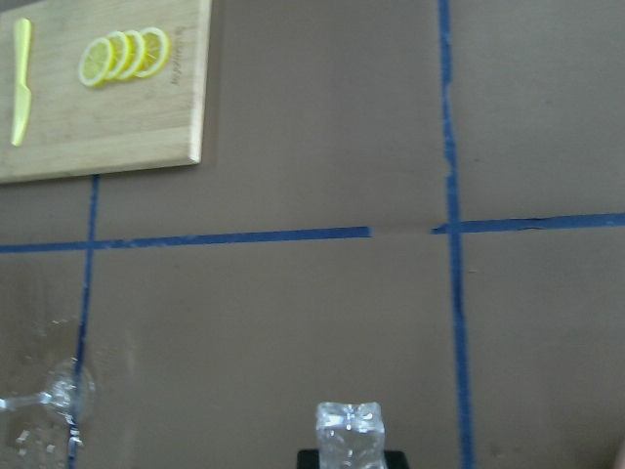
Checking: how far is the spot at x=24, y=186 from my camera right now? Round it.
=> 57 cm
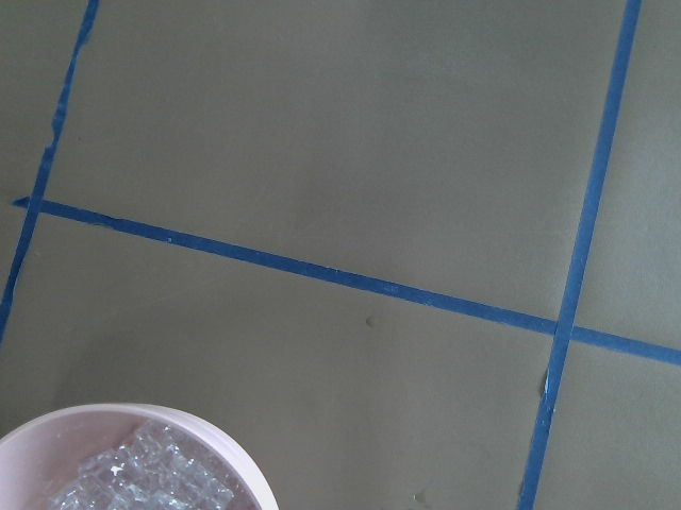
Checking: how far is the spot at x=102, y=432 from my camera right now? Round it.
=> 32 cm
